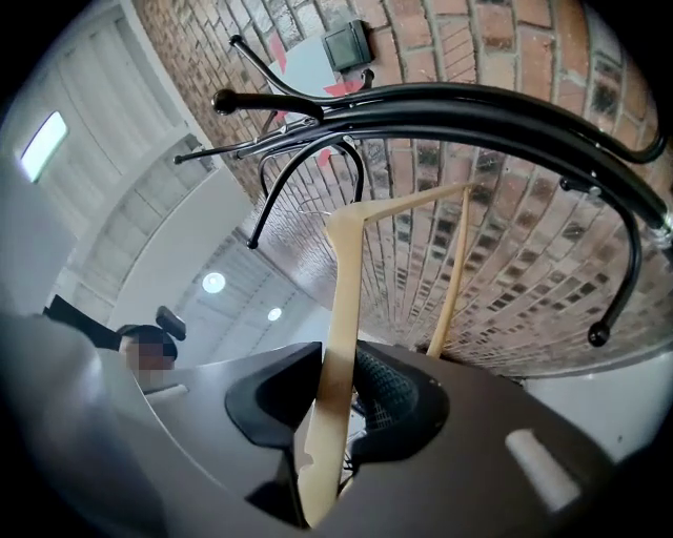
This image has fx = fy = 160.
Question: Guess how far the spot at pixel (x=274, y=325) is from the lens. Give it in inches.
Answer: 216.3 inches.

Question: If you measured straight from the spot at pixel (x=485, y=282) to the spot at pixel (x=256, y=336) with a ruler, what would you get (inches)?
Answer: 248.7 inches.

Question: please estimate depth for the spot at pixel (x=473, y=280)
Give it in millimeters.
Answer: 452 millimeters.

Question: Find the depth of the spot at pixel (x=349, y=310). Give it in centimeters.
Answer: 11.0 centimeters.

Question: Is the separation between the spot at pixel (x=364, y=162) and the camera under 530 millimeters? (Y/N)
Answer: Y.

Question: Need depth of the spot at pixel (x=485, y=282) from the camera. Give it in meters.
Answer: 0.421 meters.

